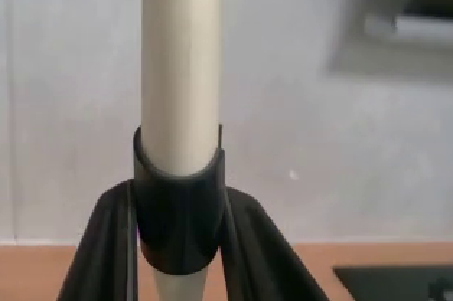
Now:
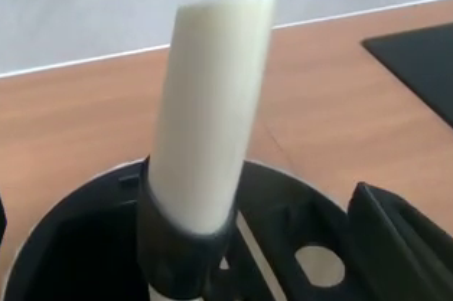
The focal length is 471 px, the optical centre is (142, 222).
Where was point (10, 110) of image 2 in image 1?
[37, 277]
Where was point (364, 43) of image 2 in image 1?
[335, 270]
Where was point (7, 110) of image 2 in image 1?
[35, 276]
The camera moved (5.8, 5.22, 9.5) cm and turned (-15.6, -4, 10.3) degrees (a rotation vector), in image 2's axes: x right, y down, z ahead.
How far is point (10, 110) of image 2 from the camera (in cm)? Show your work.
Same point in image 1: (37, 277)
Lens distortion: small
With the camera's turn undone = (37, 277) rotated by (15.6, 4, -10.3) degrees = (71, 164)
Disparity in x = 71 − 10 = 61 px
Pixels from centre = 71 − 142 = -71 px
Depth = (focal length × move right − pixels from centre × move ahead) / disparity = (471 × 5.8 − (-71) × 9.5) / 61 = (2731.8 − (-674.5)) / 61 = 3406.3 / 61 = 55.8 cm
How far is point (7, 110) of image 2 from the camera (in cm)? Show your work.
Same point in image 1: (35, 276)
Lens distortion: small
With the camera's turn undone = (35, 276) rotated by (15.6, 4, -10.3) degrees = (69, 163)
Disparity in x = 69 − 7 = 62 px
Pixels from centre = 69 − 142 = -73 px
Depth = (focal length × move right − pixels from centre × move ahead) / disparity = (471 × 5.8 − (-73) × 9.5) / 62 = (2731.8 − (-693.5)) / 62 = 3425.3 / 62 = 55.2 cm
